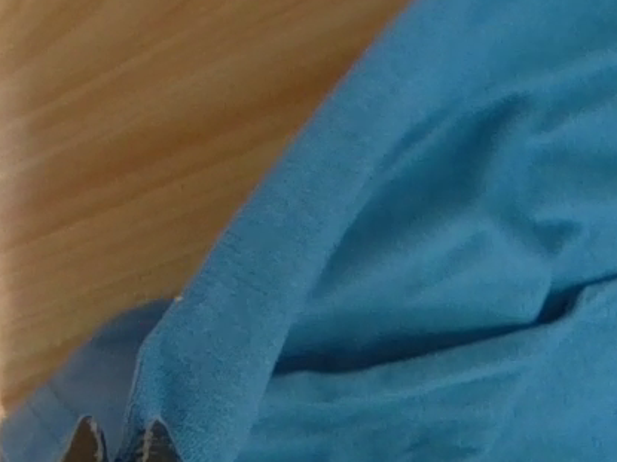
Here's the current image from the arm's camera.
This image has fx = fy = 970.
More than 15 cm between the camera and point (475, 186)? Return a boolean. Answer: true
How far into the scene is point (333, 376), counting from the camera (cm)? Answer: 31.0 cm
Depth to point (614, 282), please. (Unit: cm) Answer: 33.0 cm
